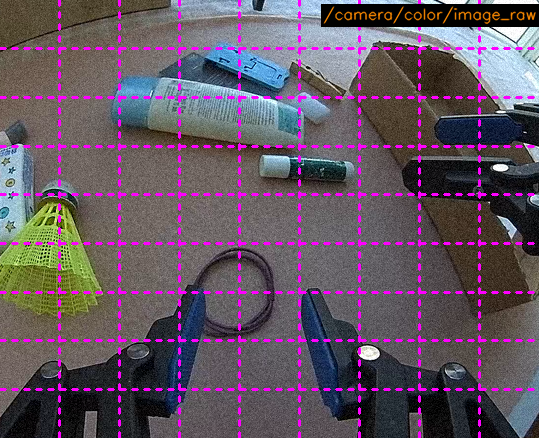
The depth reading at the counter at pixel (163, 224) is 7.1 inches.
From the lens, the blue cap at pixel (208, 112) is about 7.6 inches away.
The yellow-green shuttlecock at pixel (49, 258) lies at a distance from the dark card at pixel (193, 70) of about 8.1 inches.
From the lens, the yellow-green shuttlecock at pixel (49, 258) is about 4.2 inches away.
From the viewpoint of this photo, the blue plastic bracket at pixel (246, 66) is 9.9 inches away.
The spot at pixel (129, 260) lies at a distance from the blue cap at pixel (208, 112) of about 4.4 inches.
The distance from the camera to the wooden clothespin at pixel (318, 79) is 10.3 inches.
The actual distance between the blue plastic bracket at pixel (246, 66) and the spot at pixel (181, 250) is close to 7.1 inches.
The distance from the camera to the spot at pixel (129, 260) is 6.5 inches.
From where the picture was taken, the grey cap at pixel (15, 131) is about 6.3 inches away.
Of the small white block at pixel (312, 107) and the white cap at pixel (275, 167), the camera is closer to the white cap.
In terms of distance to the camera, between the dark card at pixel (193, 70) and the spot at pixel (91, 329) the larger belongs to the dark card at pixel (193, 70).
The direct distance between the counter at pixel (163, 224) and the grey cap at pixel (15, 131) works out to 5.8 inches.
